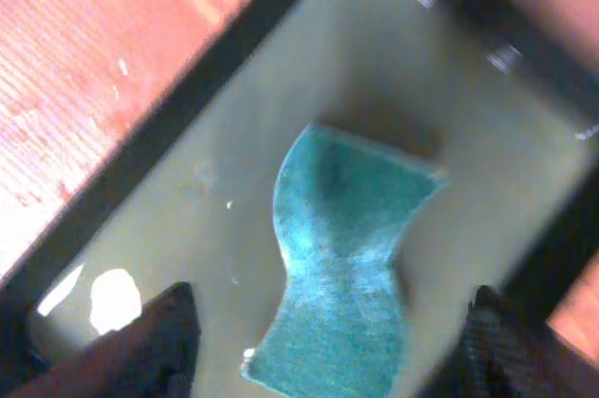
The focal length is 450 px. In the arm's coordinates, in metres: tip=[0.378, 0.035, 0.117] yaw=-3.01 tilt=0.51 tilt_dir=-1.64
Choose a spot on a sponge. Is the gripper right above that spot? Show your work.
Sponge: at (353, 189)
Where the gripper would land: (304, 236)
Gap right in the picture ≈ 0.021 m
Gap up in the picture ≈ 0.020 m
Picture right, in the arm's axes = (cos(yaw), sin(yaw)) = (cos(-3.01), sin(-3.01)) = (-0.991, -0.131)
Picture up, in the arm's axes = (-sin(yaw), cos(yaw)) = (0.131, -0.991)
Move = gap right · picture right + gap up · picture up = 0.021 · (-0.991, -0.131) + 0.020 · (0.131, -0.991) = (-0.018, -0.023) m
New position = tip + move = (0.378, 0.035) + (-0.018, -0.023) = (0.360, 0.012) m
Distance to move = √((-0.018)² + (-0.023)²) = 0.029 m
Lined up (within 0.02 m)? 0.029 ≥ 0.02, so no
